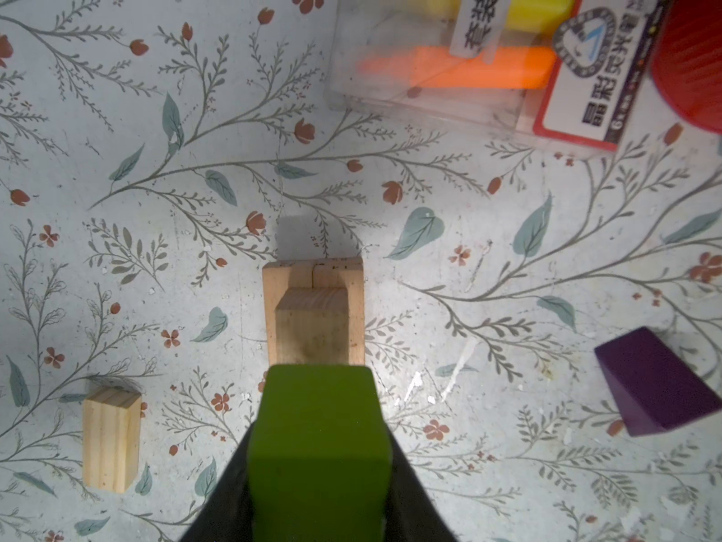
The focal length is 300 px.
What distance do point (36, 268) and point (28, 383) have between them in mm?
78

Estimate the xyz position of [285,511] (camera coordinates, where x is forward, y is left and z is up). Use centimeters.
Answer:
(6.5, 1.7, -4.8)

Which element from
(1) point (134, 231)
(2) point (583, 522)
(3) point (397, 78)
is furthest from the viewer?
(2) point (583, 522)

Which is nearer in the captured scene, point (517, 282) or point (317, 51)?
point (317, 51)

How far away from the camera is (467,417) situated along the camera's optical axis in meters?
0.196

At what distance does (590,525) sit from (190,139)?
32.5cm

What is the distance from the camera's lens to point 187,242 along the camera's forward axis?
6.50 inches

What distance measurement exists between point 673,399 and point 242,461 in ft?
0.677

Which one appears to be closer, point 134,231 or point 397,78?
point 397,78

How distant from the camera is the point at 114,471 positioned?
177 millimetres

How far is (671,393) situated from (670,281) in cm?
5.3

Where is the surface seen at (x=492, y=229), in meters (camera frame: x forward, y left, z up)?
(0.174, -0.069, 0.021)

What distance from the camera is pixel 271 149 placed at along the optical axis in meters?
0.158

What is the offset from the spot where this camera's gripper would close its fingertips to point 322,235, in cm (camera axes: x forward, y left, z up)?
(7.5, 0.8, 6.7)

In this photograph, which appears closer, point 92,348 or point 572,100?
point 572,100

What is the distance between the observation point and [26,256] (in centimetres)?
16.0

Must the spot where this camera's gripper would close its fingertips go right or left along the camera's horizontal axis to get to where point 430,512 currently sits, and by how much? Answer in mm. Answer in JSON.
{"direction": "right", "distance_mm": 28}

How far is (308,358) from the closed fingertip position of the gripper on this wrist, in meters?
0.030

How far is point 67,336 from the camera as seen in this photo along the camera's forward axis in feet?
0.565

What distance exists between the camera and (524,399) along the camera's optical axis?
19.5 centimetres

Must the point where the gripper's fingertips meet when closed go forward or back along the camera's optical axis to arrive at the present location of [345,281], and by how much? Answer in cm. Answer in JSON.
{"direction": "forward", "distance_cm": 5.1}

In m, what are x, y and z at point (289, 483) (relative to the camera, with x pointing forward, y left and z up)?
(0.063, 0.015, -0.042)

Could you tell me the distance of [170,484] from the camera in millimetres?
197

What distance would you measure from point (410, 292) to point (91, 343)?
20.3cm

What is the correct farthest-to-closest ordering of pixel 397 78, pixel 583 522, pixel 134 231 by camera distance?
pixel 583 522, pixel 134 231, pixel 397 78

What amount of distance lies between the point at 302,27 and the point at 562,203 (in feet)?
0.520

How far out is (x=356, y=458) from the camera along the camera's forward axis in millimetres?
64
